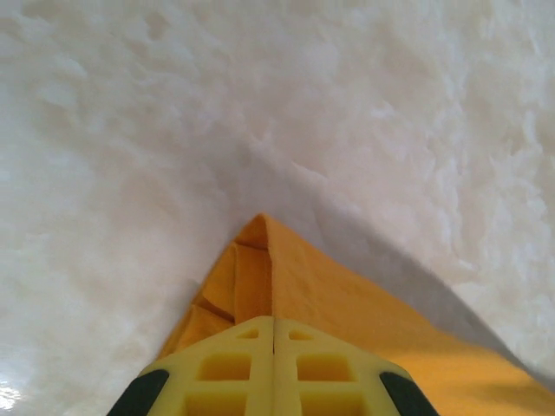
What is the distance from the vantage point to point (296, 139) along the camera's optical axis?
19.0 cm

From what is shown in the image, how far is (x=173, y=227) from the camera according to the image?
6.55 inches

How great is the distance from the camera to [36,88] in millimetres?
148

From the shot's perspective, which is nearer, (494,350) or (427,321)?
(427,321)

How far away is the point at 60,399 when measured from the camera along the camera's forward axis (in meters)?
0.148

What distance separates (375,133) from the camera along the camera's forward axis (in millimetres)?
208

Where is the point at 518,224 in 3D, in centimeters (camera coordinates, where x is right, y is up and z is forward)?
(18.2, -1.0, 24.9)

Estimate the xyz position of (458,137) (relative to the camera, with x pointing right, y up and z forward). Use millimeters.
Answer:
(128, 50, 231)

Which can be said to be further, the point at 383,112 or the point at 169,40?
the point at 383,112

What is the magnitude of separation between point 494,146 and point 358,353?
235 mm

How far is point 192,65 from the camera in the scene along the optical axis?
0.172m

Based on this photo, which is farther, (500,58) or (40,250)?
(500,58)

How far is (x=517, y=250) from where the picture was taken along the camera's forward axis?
9.80 inches

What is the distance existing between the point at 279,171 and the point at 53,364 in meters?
0.139

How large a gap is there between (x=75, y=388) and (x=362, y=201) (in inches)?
6.81

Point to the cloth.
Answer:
(329,294)

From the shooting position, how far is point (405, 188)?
8.46 inches

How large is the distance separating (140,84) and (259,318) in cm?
13.0
